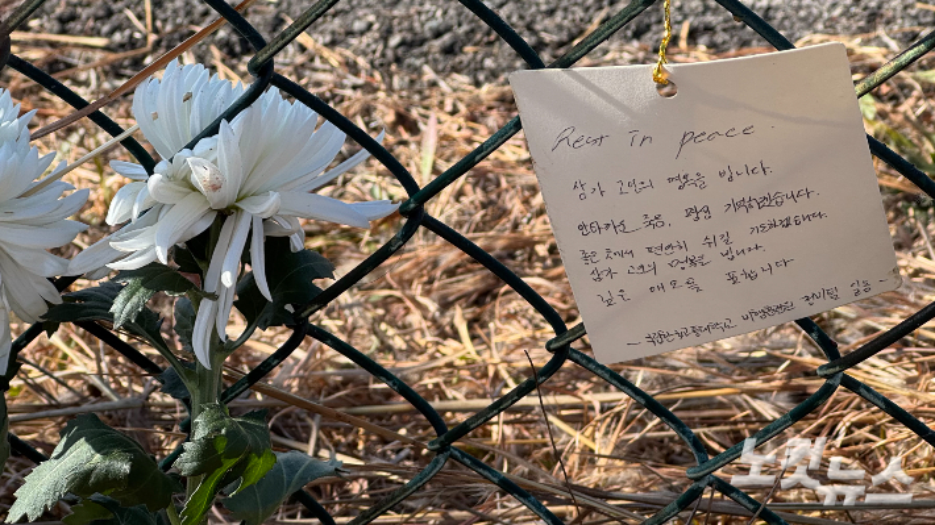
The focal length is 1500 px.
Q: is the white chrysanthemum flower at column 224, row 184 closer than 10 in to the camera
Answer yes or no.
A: No.
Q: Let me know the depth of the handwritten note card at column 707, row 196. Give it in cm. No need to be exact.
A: 45 cm.
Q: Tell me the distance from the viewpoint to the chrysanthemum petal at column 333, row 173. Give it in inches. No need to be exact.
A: 17 in.
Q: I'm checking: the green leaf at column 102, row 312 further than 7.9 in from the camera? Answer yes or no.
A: Yes.
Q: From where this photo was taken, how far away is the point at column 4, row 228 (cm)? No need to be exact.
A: 42 cm.
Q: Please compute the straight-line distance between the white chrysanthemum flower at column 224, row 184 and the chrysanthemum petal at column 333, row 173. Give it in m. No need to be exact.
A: 0.03 m.
